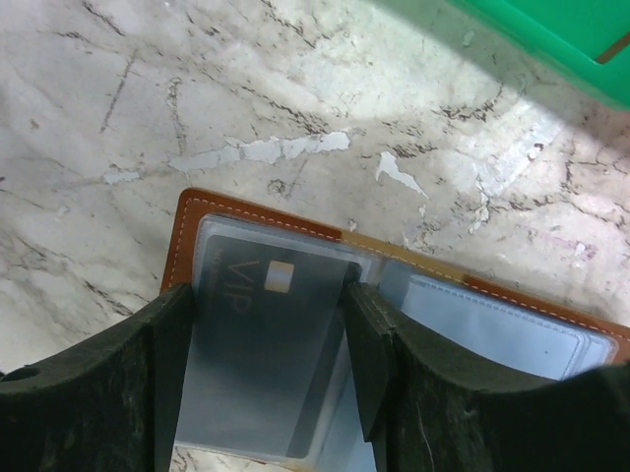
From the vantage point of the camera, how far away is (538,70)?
131mm

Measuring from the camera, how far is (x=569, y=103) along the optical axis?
13.2 centimetres

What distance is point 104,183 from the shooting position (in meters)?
0.15

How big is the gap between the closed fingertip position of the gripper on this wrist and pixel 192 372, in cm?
4.4

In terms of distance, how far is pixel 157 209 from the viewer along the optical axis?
15.5 centimetres

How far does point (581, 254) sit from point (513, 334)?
34 mm

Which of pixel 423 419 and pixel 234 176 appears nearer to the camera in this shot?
pixel 423 419

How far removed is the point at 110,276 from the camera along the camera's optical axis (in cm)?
16.4

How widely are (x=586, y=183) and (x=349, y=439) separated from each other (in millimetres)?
121

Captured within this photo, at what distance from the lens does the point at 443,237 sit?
146 mm

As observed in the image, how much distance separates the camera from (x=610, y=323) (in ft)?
0.48

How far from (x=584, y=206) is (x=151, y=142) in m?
0.15

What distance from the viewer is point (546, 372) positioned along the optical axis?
14.7cm

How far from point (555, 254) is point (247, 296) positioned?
0.340ft

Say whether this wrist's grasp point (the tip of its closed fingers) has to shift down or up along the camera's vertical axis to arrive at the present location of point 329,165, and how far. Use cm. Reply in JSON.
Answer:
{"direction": "up", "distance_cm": 4.3}

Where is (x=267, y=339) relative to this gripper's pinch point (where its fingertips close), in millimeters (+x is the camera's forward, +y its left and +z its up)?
(4, 2, -18)

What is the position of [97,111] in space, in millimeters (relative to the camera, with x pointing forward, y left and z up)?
(148, 78, 45)

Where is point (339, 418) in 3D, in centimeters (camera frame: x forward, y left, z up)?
(16.3, -0.9, -7.0)

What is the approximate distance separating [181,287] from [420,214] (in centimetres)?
8.2

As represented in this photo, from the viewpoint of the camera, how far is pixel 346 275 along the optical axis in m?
0.15

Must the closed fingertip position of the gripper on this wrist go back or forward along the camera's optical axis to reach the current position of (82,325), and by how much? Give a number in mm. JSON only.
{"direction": "forward", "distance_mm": 23}

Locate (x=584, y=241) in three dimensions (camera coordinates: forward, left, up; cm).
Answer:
(14.2, -8.7, -0.2)

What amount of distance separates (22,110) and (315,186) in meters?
0.11

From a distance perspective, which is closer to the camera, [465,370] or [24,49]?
[465,370]

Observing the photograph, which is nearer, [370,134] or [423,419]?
[423,419]
